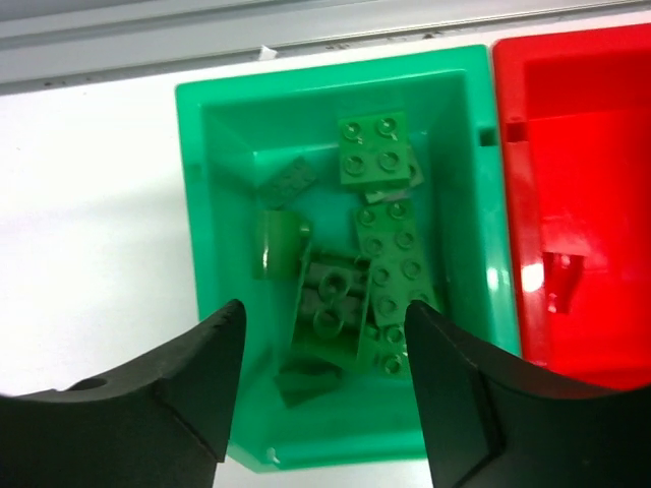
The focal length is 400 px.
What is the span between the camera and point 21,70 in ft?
0.819

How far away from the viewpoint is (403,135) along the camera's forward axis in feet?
0.586

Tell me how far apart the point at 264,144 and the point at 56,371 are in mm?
187

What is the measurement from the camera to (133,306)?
0.236 metres

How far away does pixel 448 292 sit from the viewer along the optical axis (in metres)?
0.202

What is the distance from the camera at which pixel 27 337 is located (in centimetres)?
24.1

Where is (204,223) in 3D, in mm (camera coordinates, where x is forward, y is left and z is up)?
(154, 48, 9)

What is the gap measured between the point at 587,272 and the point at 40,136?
328mm

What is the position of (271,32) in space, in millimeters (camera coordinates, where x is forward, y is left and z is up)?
(245, 37, 132)

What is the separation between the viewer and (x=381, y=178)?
0.592 feet

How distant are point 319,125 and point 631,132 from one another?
169 mm

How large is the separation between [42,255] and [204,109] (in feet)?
0.537

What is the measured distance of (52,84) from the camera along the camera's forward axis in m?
0.247

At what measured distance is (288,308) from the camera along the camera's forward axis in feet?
0.738

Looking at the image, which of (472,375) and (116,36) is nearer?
(472,375)

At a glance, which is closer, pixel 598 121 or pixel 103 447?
pixel 103 447

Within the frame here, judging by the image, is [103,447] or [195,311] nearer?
[103,447]

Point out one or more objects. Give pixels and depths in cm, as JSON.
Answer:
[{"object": "red bin", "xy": [580, 183], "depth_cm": 21.5}, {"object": "green bin", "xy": [219, 203], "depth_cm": 16.3}]
